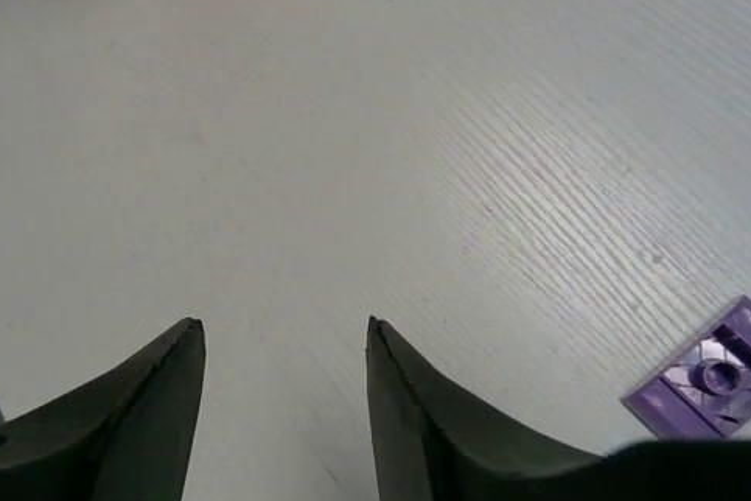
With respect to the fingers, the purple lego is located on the right.
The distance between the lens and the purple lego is 22 cm.
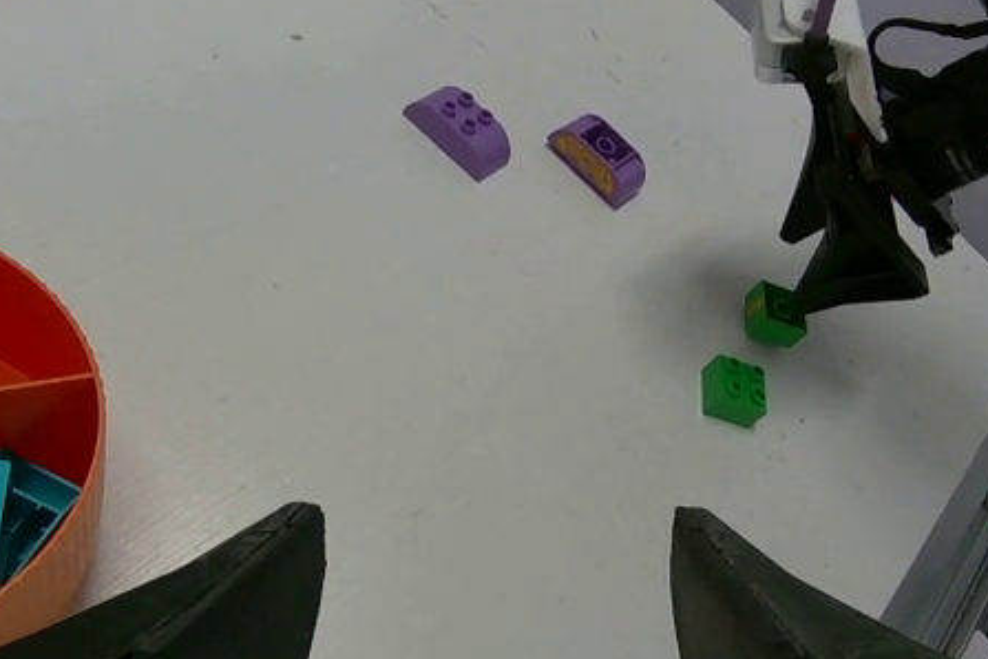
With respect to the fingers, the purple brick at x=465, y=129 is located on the left.
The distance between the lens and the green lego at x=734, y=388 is 50 cm.
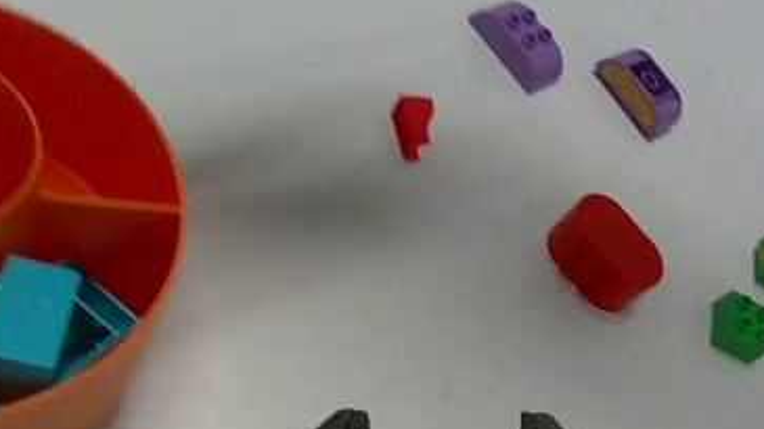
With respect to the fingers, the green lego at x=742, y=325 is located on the right.
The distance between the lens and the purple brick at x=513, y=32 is 51 cm.
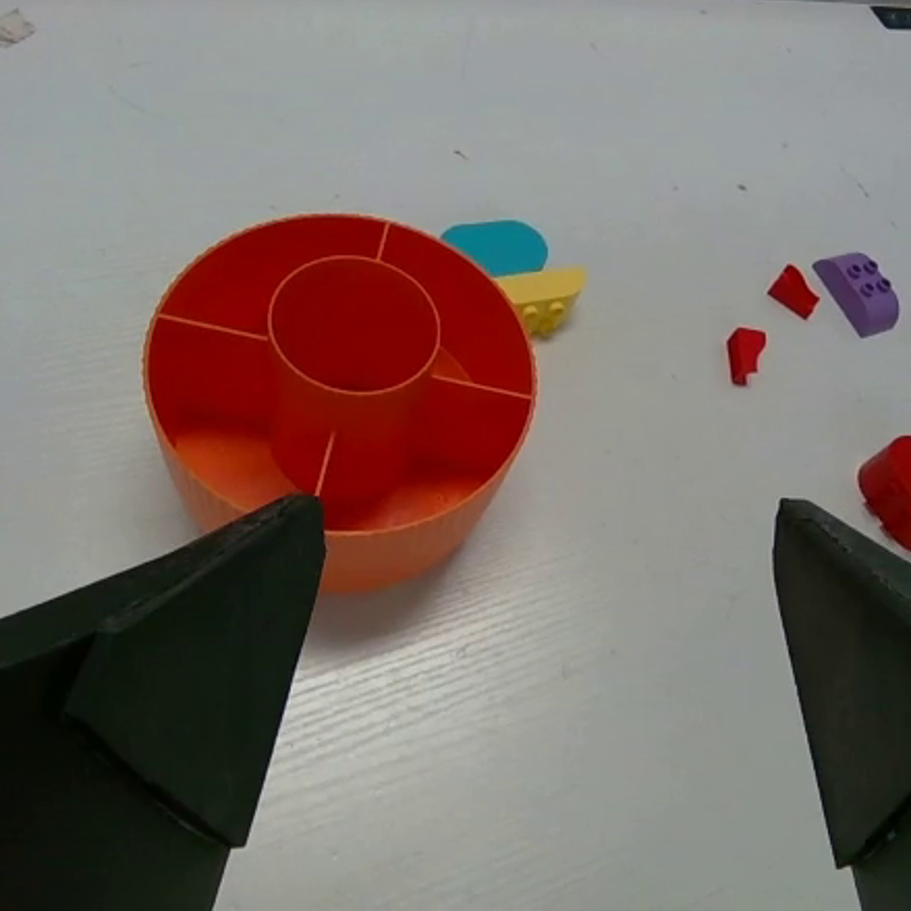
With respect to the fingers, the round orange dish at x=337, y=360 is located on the left.
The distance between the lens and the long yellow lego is 44 cm.
